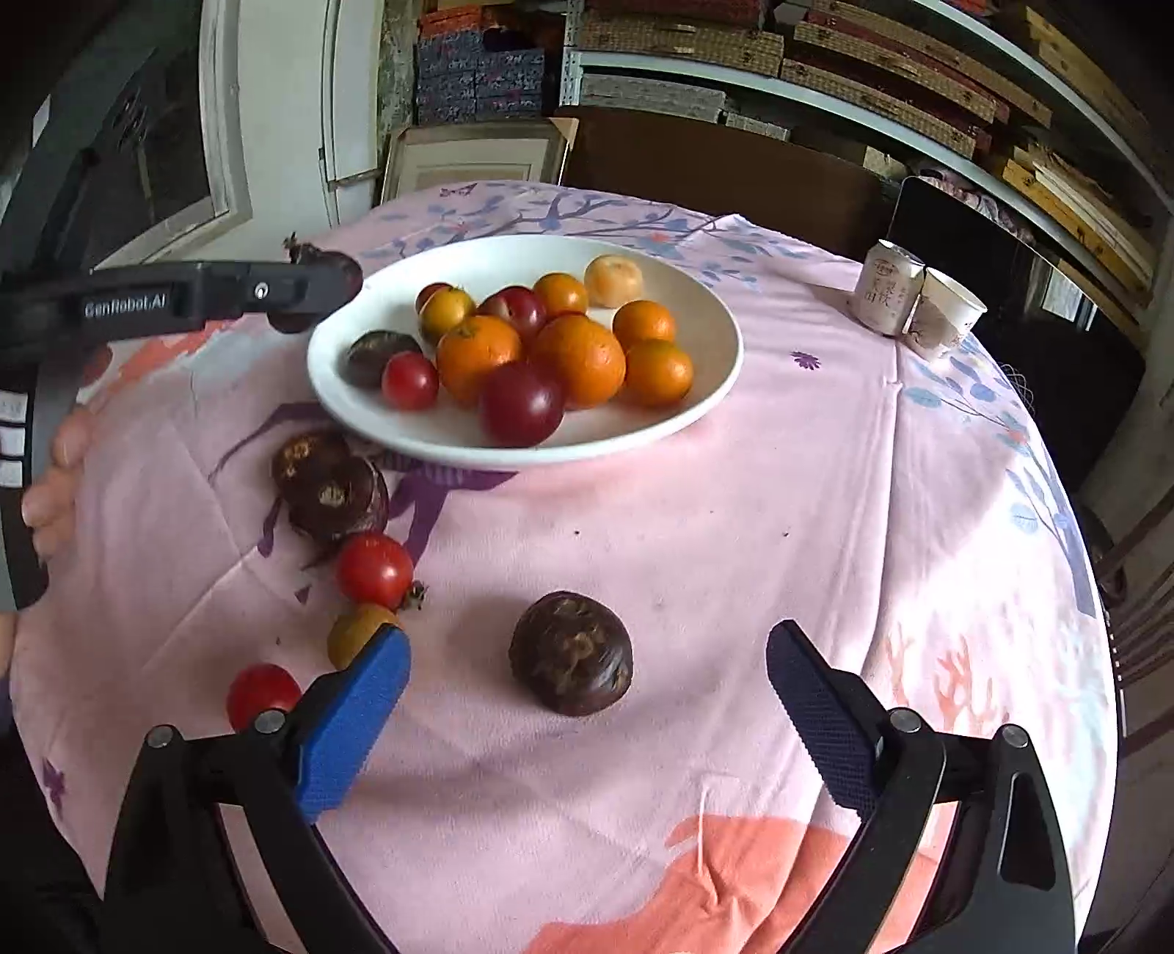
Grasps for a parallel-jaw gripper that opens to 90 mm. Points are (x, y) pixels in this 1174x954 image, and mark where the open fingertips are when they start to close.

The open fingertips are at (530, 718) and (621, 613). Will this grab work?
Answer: Yes

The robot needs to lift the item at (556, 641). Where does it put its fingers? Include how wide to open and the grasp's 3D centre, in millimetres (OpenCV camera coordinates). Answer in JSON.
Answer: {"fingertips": [[478, 647], [659, 671]], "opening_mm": 62, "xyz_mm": [-8, 54, 146]}

